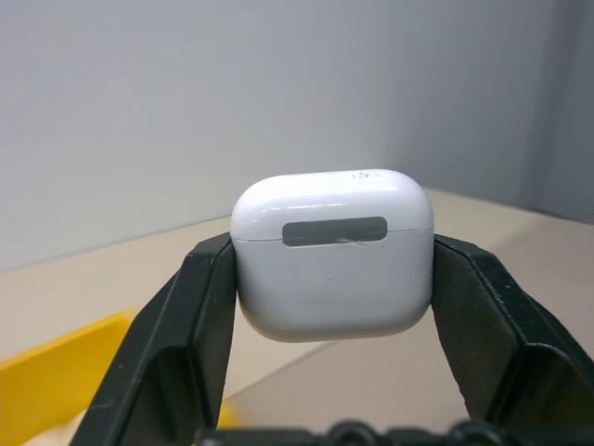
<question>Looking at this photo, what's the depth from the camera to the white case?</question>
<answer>0.085 m</answer>
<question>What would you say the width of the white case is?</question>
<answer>0.047 m</answer>
